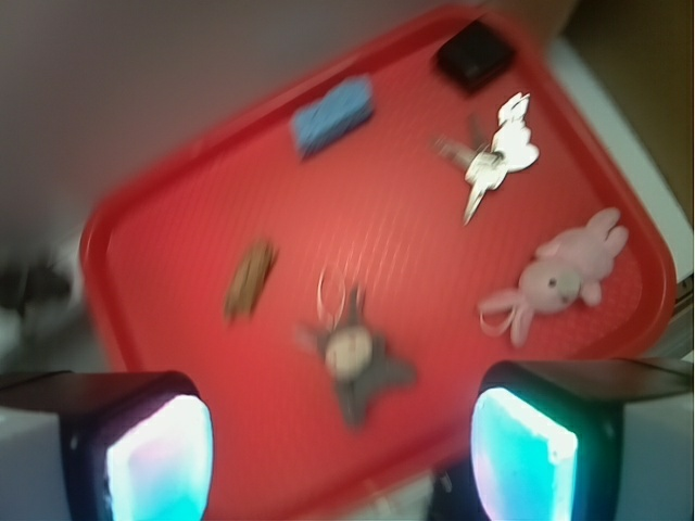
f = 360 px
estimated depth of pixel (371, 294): 0.275 m
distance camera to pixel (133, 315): 0.303 m
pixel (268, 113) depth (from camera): 0.299 m
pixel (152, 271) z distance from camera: 0.306 m
